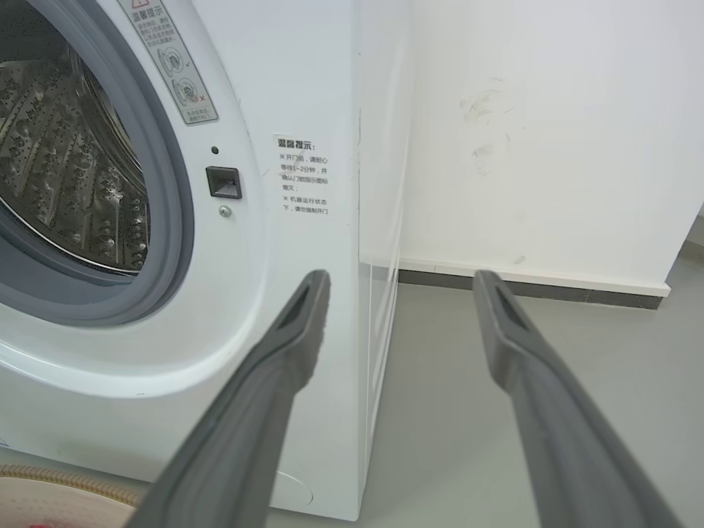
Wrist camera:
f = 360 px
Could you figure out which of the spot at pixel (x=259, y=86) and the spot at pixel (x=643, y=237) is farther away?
The spot at pixel (x=643, y=237)

